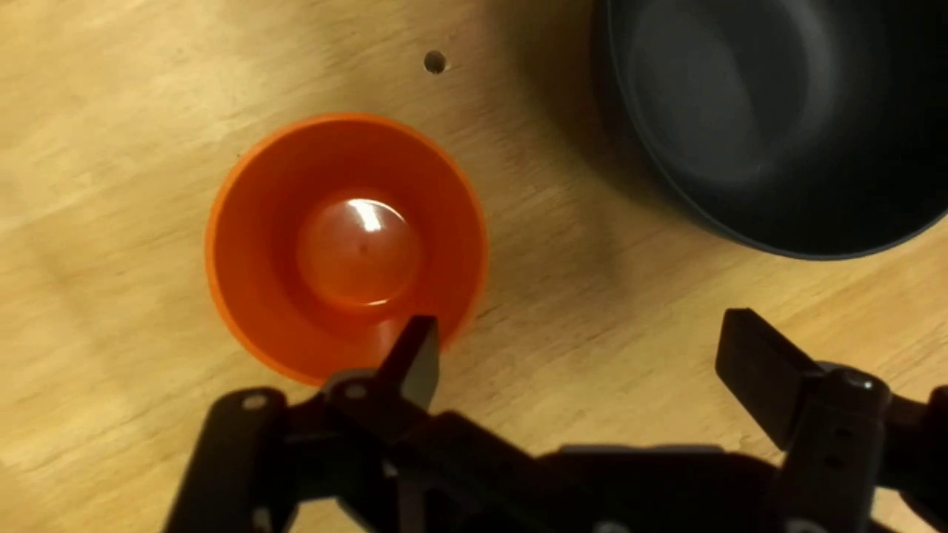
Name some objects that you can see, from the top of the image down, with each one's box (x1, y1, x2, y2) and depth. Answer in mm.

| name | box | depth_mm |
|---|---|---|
| black bowl | [592, 0, 948, 259] | 262 |
| orange plastic cup | [206, 114, 488, 385] | 227 |

